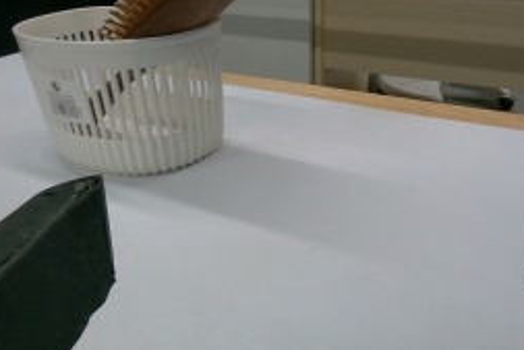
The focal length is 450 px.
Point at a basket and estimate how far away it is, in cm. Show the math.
Pixel: (129, 92)
Endpoints: (36, 90), (220, 90)
Apparent size = 220 − 36 = 184 px
Physical size ≈ 13.1 cm
Distance from the camera = focal length × physical size / apparent size = 450 × 13.1 / 184 = 32.0 cm
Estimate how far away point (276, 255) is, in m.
0.250
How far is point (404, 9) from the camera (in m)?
1.377
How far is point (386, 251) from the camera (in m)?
0.249
